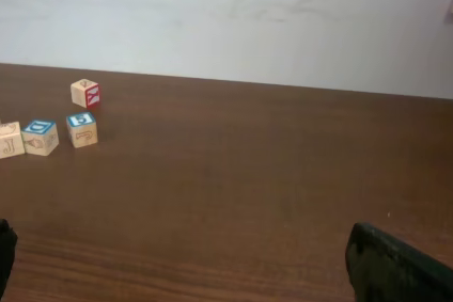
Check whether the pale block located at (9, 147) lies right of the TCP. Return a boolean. false
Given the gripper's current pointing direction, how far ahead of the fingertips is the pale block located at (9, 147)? 27.7 cm
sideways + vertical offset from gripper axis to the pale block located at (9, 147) 20.1 cm to the left, then 13.6 cm down
